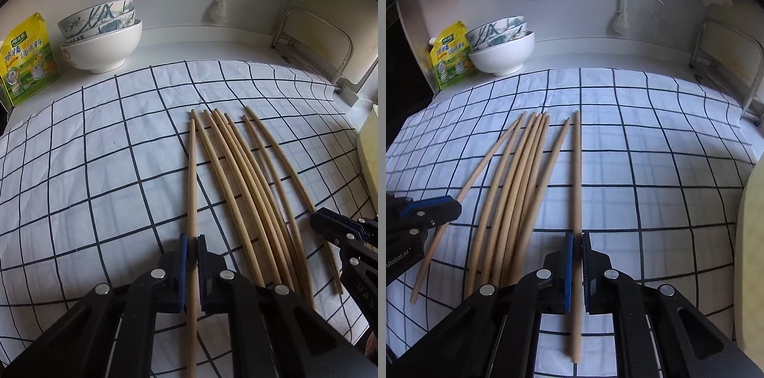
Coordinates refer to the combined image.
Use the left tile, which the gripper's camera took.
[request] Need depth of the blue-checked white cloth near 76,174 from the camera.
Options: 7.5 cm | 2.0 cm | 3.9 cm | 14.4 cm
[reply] 14.4 cm
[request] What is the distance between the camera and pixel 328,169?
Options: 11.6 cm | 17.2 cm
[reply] 17.2 cm
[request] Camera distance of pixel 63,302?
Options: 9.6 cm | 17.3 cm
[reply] 9.6 cm
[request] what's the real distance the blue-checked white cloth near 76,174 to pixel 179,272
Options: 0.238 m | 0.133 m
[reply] 0.133 m
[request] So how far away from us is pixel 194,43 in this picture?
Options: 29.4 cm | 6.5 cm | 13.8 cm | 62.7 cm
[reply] 29.4 cm
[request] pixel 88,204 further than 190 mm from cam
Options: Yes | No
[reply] No
